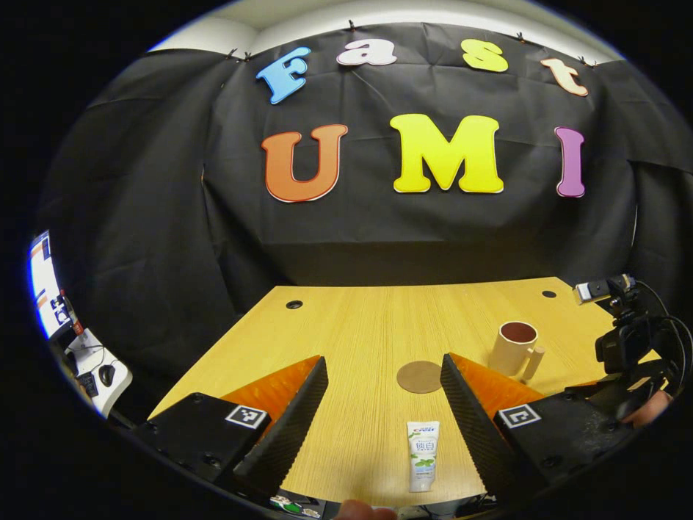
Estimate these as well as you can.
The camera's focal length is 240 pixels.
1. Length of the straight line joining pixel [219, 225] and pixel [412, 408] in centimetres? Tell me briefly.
Estimated: 83.5 centimetres.
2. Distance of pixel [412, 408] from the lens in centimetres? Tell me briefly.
About 28.5 centimetres from the camera.
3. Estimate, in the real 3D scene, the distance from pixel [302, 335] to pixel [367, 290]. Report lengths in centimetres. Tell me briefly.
Close to 27.7 centimetres.
